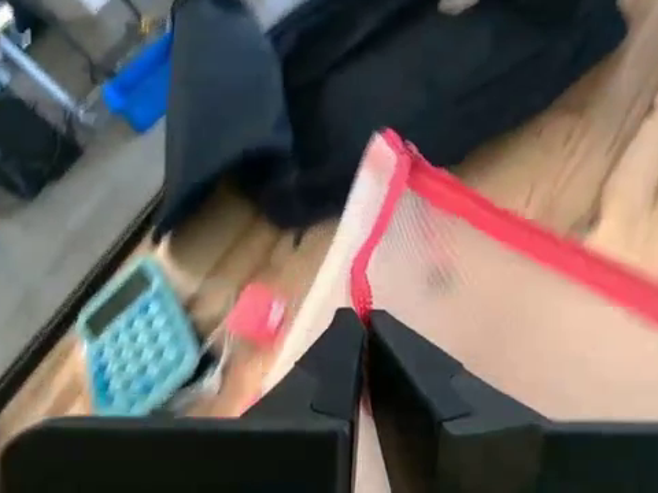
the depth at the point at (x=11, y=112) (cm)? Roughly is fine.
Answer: 213 cm
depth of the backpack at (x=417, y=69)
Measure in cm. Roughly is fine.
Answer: 47 cm
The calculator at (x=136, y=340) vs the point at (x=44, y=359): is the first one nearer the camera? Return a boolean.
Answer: true
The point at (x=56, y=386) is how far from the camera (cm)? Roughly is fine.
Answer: 46 cm
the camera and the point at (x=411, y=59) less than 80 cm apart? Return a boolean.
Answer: true
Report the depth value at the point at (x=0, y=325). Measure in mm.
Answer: 1757 mm
